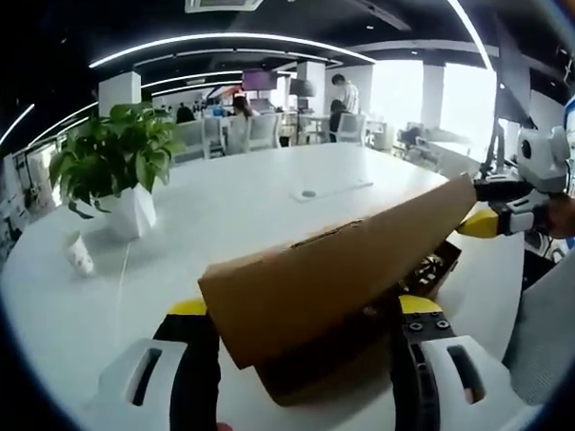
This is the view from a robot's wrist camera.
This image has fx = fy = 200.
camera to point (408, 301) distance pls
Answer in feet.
0.3ft

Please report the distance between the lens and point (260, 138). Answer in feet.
7.5ft

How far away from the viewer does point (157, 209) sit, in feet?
1.7ft

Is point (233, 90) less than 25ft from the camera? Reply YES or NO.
YES

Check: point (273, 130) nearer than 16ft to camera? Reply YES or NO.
YES

